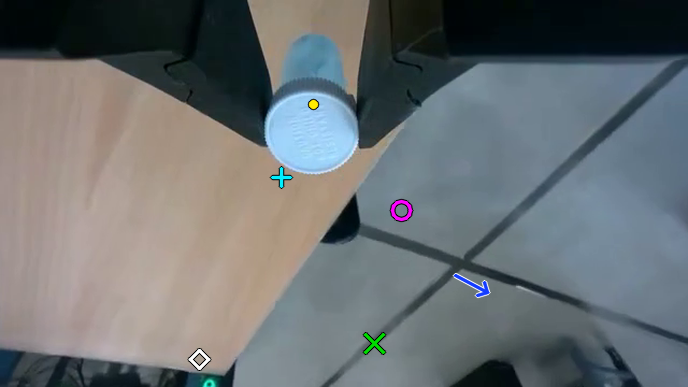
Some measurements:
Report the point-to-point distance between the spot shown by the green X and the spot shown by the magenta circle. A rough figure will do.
1.24m
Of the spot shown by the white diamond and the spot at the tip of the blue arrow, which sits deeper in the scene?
the spot at the tip of the blue arrow
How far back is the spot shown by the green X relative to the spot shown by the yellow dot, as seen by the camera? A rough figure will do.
2.31m
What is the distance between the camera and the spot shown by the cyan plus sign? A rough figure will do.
0.21m
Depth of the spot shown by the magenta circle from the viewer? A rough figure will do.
1.63m
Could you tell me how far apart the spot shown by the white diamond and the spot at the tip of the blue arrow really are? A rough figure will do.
2.14m
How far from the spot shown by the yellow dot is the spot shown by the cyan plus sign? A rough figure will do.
0.12m
